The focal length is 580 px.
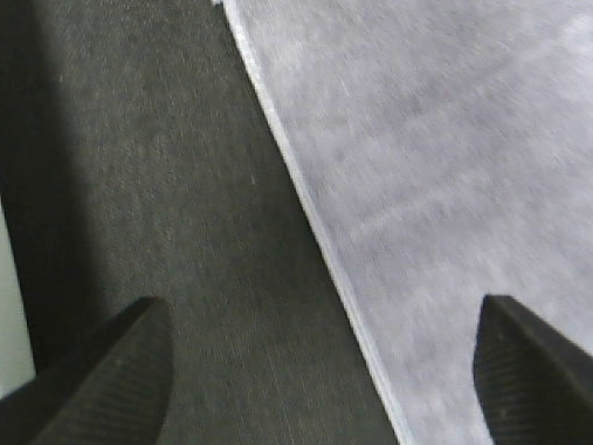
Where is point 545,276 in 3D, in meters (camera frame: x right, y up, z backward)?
(0.098, -0.021, -0.225)

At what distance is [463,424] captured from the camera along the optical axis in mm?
232

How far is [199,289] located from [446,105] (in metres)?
0.125

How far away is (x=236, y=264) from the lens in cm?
24.0

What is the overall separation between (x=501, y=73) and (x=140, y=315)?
0.177m

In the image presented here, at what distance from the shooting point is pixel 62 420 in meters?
0.076

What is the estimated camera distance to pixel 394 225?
231mm

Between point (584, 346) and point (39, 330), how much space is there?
0.722 ft

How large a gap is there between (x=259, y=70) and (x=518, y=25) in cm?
10.5

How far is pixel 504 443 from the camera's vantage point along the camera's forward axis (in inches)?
4.22

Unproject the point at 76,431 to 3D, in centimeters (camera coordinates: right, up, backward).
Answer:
(-2.9, -2.7, -7.9)

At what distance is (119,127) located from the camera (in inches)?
9.55

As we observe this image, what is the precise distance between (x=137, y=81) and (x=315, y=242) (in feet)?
0.327

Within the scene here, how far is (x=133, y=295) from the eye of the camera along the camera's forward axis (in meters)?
0.245

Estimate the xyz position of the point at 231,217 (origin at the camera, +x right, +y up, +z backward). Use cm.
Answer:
(-2.7, 0.2, -23.9)

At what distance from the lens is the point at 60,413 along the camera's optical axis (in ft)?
0.256

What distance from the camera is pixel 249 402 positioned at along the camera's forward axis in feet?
0.794

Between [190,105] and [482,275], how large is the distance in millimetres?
137
